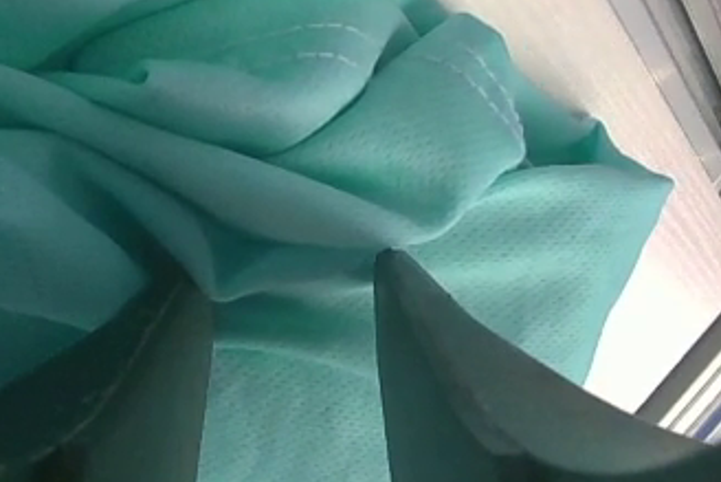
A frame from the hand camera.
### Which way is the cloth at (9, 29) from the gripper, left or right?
left

